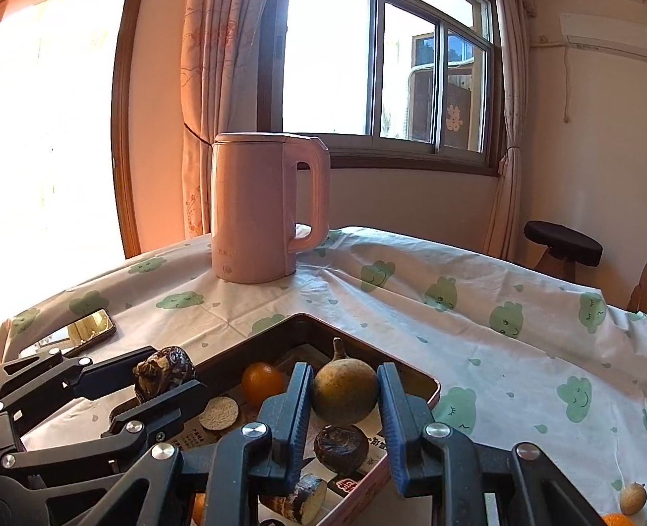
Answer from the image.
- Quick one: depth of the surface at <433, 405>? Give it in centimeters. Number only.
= 18
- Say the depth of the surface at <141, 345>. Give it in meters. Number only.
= 0.29
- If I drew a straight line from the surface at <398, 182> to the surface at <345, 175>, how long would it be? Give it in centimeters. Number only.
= 34
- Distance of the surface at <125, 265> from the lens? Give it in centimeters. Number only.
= 42
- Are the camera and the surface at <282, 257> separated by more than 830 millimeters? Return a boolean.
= False
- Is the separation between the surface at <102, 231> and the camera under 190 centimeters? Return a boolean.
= True
